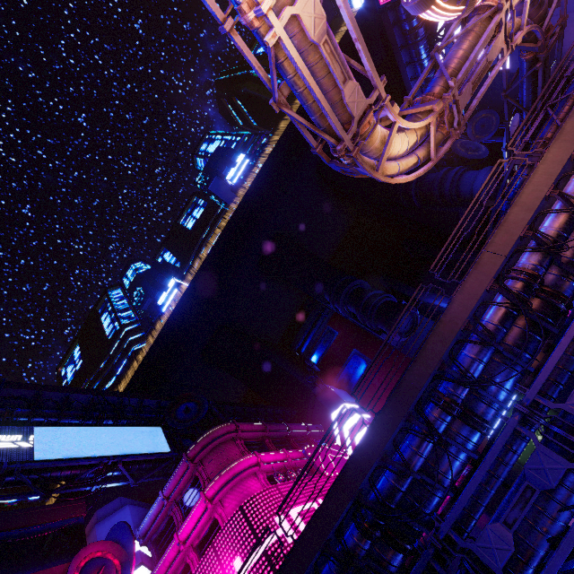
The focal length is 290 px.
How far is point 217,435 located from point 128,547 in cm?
1095

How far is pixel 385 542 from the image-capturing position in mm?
10031

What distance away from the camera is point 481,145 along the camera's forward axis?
127 feet

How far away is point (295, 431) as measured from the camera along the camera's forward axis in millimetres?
41031

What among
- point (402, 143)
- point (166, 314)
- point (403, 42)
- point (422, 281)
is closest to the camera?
point (402, 143)

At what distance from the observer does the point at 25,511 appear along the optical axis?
876 inches

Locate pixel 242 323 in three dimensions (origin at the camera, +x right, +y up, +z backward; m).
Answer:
(-10.87, -8.89, -70.25)

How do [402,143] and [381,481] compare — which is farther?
[402,143]

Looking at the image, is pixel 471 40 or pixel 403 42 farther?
pixel 403 42

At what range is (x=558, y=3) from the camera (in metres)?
15.2

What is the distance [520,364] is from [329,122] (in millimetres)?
10289

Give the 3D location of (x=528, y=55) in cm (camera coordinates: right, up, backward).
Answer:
(1407, 1349, -1670)

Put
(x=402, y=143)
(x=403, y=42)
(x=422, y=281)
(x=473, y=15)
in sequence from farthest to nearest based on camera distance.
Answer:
(x=422, y=281)
(x=403, y=42)
(x=473, y=15)
(x=402, y=143)

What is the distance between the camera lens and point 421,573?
9.03 metres

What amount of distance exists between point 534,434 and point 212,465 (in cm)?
2941

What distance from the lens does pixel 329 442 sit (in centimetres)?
4575

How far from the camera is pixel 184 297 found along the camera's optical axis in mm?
69438

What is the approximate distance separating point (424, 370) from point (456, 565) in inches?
1572

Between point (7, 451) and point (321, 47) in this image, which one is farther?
point (7, 451)

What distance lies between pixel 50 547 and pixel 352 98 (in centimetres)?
3441

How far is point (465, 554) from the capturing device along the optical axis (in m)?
8.64

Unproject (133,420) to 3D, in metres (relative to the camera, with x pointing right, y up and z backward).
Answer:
(-18.61, -16.11, -34.72)

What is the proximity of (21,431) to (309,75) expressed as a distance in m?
35.4
